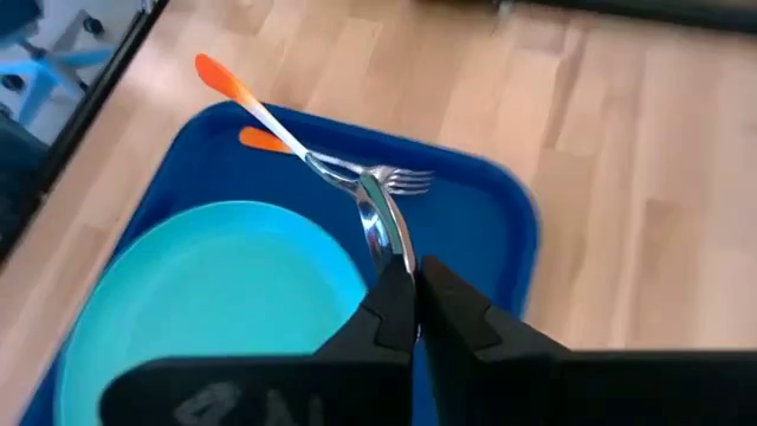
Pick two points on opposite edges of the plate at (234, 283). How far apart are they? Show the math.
Actual span ≈ 22.9 cm
Opposite edges: (67, 343), (343, 249)
Span in pixels = √((343 - 67)² + (343 - 249)²) = 292 px
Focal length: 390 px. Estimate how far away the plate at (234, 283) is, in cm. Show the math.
Depth = focal length × actual span / span in pixels = 390 × 22.9 / 292 = 30.6 cm
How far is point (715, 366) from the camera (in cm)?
3.4
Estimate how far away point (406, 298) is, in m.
0.076
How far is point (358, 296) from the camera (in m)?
0.304
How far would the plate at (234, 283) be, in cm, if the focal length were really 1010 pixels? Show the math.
Depth = focal length × actual span / span in pixels = 1010 × 22.9 / 292 = 79.2 cm
